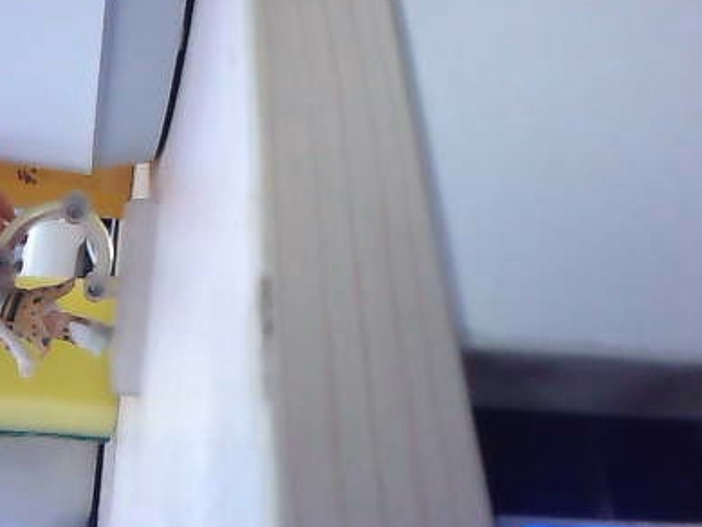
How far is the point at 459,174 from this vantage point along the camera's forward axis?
97 millimetres

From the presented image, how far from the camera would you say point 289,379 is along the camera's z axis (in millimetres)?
79

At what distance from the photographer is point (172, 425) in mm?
147

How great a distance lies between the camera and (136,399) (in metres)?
0.247

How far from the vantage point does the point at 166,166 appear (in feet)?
0.705

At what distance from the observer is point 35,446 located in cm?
41.6

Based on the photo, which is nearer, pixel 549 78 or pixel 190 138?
pixel 549 78

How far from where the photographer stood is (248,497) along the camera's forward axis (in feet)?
0.260

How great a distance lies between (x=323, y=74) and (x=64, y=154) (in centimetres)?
14.3

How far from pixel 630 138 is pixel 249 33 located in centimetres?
4.9

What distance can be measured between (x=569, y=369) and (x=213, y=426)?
0.043m

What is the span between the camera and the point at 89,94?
199mm

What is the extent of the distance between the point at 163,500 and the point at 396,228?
0.085 meters

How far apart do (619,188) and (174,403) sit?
0.285 feet

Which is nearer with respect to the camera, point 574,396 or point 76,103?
point 574,396

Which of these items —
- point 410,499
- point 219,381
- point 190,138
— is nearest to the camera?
point 410,499

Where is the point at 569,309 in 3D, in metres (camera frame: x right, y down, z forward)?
(0.023, 0.005, 0.090)

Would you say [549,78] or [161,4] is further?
[161,4]

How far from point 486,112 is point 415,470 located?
0.152 feet

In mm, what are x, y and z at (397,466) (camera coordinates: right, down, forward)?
(4, 19, 77)

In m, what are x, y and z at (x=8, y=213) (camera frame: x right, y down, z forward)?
(-0.105, -0.015, 0.246)

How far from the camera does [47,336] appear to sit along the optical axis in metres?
0.250

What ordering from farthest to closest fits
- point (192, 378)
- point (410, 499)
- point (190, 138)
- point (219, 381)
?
point (190, 138), point (192, 378), point (219, 381), point (410, 499)
